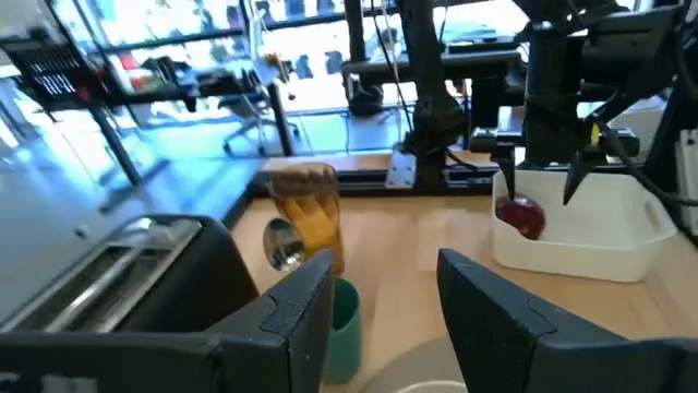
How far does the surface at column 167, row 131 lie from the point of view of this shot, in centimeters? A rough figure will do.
roughly 367 cm

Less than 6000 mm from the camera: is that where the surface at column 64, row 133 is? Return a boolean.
true

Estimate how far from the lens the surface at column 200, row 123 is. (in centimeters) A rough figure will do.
roughly 366 cm

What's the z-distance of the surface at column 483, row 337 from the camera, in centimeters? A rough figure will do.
roughly 8 cm

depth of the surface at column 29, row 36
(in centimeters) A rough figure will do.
roughly 177 cm

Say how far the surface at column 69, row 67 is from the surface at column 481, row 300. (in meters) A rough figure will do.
roughly 2.51 m

